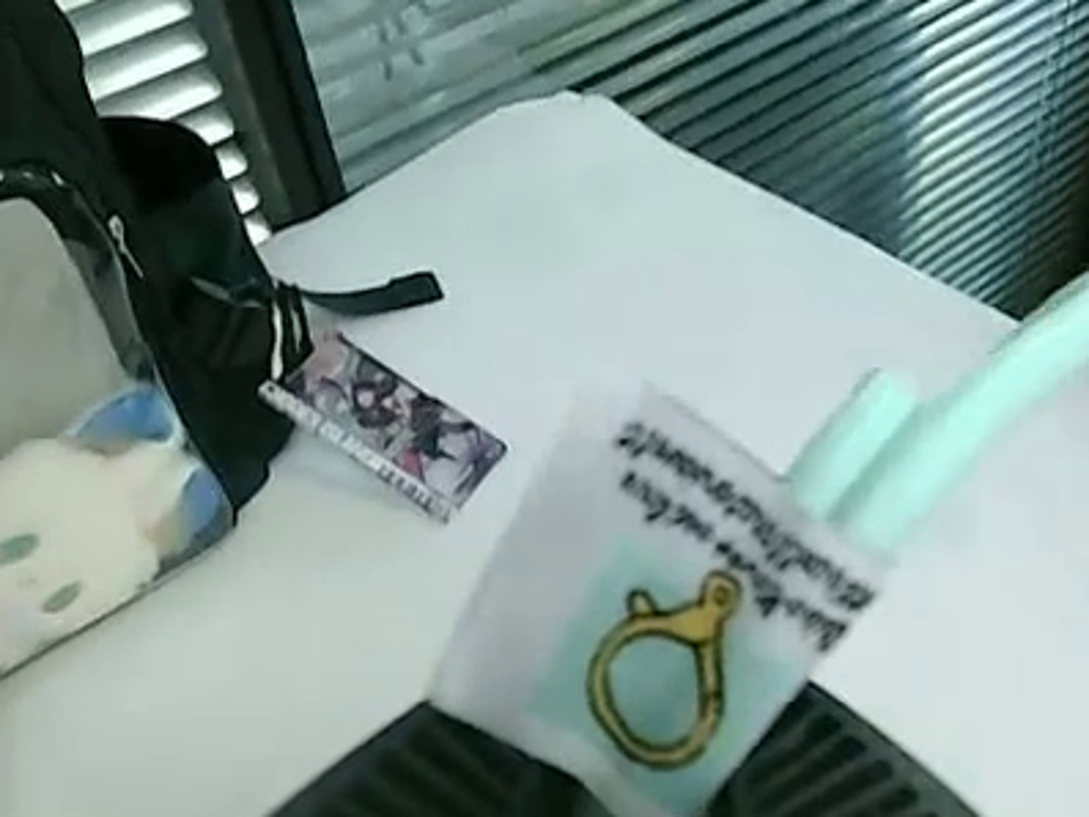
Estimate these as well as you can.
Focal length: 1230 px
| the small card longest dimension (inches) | 4 |
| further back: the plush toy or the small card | small card |
